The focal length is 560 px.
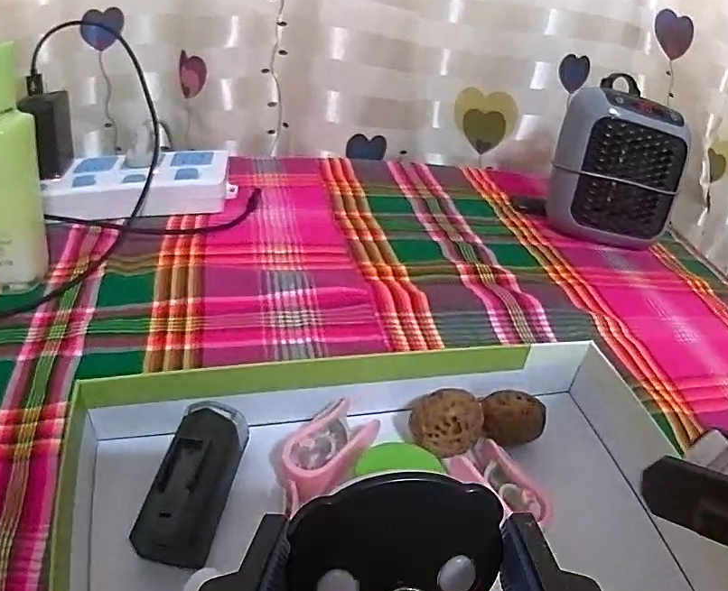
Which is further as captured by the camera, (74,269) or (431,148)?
(431,148)

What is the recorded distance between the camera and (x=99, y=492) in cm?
19.5

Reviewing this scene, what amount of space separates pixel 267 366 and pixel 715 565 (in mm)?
204

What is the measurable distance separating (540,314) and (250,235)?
20.2 centimetres

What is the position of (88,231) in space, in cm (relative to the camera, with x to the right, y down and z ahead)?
(-20.0, -5.3, 37.1)

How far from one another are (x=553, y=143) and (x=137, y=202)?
435mm

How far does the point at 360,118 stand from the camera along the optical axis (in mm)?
536

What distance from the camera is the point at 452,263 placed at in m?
0.377

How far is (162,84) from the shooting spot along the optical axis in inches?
19.64

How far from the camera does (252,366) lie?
21.8cm

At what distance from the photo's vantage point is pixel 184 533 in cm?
16.8

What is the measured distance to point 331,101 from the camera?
0.522 metres

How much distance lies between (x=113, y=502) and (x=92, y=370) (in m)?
0.083

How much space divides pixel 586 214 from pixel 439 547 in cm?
38.6

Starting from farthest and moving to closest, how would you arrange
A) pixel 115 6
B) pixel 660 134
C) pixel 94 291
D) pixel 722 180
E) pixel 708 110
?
pixel 722 180 > pixel 708 110 > pixel 115 6 > pixel 660 134 > pixel 94 291

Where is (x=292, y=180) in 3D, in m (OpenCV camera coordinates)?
(-0.062, -0.100, 0.472)

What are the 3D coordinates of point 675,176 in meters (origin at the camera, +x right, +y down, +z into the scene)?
(0.259, -0.111, 0.413)

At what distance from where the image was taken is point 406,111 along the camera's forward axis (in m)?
0.553

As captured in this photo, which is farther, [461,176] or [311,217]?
[461,176]

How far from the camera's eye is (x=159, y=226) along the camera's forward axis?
38.1cm

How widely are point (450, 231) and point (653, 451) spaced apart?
248mm

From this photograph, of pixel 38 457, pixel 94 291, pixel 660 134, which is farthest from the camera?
pixel 660 134

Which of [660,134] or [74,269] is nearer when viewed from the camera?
[74,269]
